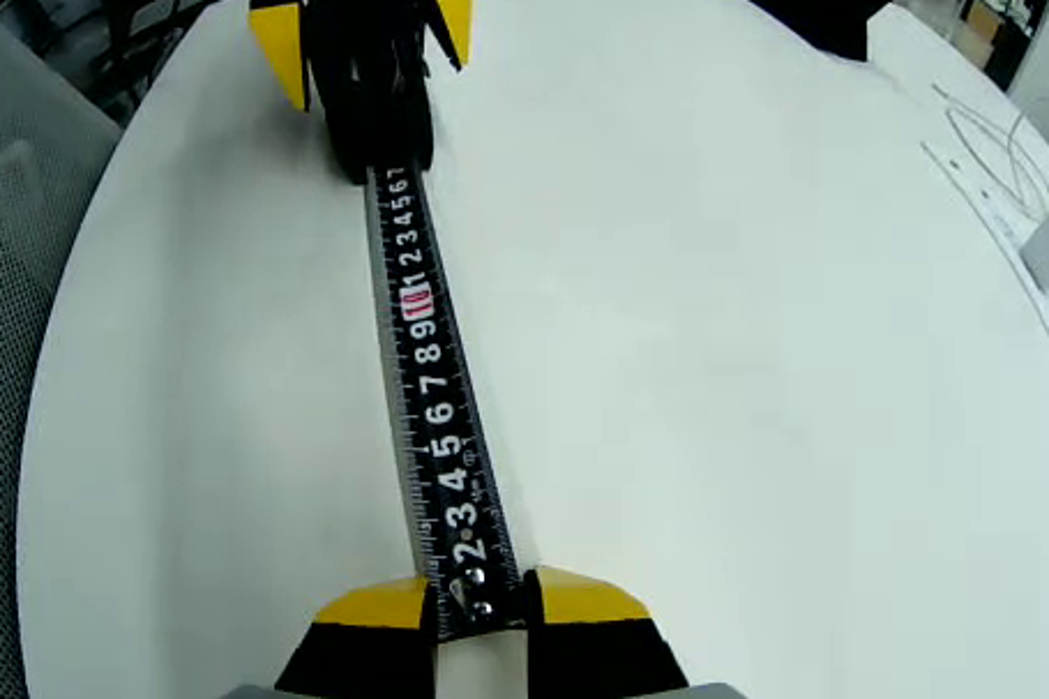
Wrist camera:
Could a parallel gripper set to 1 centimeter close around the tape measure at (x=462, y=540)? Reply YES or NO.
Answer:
NO
